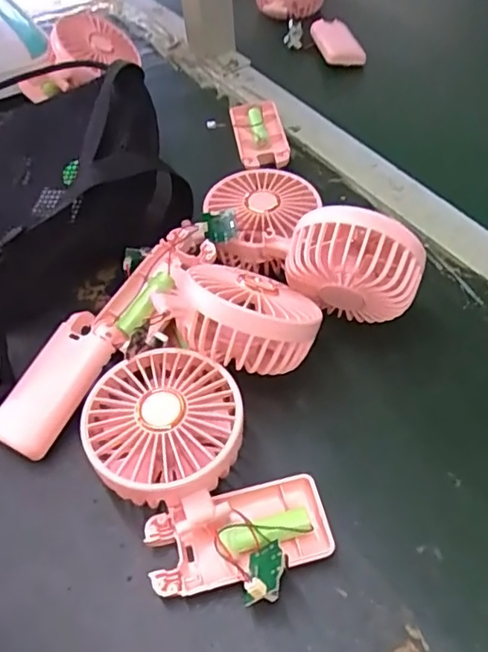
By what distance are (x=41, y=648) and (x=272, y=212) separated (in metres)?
0.295

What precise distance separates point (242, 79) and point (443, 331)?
336mm

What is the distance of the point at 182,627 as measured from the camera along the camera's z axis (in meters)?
0.293

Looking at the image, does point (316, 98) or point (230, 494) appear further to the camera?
point (316, 98)

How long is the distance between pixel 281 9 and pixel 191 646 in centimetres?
61.1

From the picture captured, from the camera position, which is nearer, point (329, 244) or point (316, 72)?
point (329, 244)

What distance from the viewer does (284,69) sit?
60.7 cm

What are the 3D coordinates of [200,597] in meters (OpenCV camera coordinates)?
(-0.023, 0.141, 0.300)

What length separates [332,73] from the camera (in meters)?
0.590

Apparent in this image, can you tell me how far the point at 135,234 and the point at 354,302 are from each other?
172 millimetres

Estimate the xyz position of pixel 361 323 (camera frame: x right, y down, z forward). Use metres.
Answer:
(0.082, -0.002, 0.394)

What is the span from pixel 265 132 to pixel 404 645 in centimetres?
40.2

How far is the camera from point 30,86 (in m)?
0.534

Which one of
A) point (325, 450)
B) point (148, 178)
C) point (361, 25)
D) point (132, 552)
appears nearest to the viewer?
point (132, 552)

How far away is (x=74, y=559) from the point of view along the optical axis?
314 mm

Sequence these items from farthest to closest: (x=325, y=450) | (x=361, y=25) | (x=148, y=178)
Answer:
(x=361, y=25) > (x=148, y=178) > (x=325, y=450)

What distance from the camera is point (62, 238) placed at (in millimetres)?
385

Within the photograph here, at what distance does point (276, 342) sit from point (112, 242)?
0.165 m

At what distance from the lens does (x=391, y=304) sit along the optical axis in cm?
36.3

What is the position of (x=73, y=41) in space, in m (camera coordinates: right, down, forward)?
(-0.162, -0.270, 0.536)

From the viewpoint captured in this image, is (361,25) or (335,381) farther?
(361,25)

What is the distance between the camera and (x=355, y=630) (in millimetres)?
284

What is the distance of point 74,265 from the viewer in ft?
1.348
